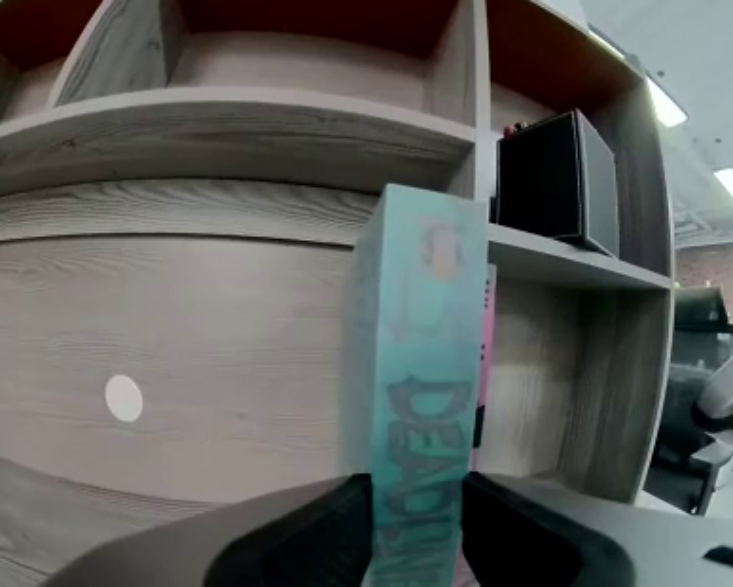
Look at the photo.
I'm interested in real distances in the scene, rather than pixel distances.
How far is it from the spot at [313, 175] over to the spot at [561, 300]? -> about 32.1 cm
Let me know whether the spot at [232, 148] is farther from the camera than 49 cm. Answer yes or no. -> no
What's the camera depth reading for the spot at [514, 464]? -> about 29.0 cm
